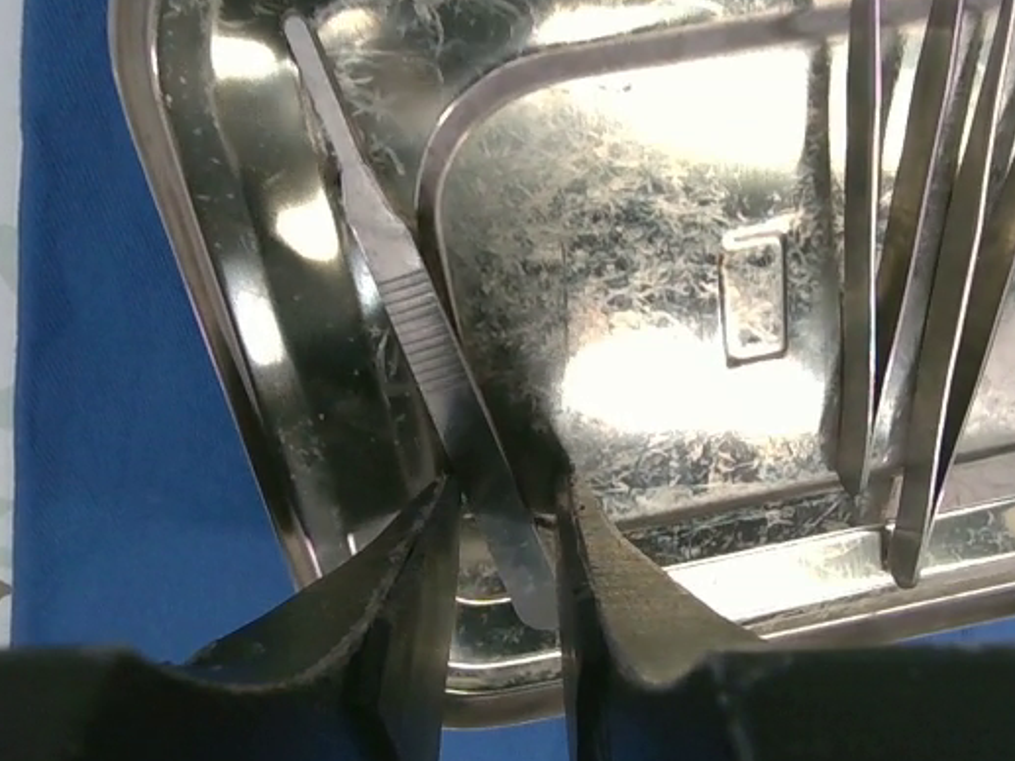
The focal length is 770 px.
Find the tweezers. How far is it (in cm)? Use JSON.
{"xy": [395, 263], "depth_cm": 12.5}
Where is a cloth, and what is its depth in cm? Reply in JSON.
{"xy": [148, 552], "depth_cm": 14.6}
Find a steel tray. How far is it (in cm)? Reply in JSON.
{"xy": [591, 67], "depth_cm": 12.1}
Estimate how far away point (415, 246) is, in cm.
12.5
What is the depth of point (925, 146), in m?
0.13
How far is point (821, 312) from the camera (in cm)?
14.3
